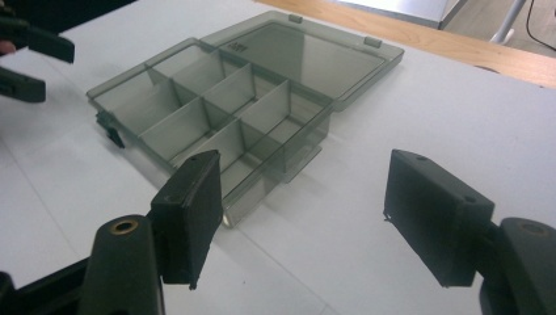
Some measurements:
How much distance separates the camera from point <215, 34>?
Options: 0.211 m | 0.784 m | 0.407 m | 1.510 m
0.407 m

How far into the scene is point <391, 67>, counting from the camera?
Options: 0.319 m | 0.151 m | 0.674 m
0.319 m

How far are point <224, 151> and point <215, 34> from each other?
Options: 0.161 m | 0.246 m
0.246 m

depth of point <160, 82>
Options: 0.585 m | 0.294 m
0.294 m

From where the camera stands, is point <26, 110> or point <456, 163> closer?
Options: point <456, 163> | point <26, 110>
point <456, 163>

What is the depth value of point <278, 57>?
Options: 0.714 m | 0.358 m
0.358 m

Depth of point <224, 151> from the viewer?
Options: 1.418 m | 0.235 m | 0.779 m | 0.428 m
0.235 m

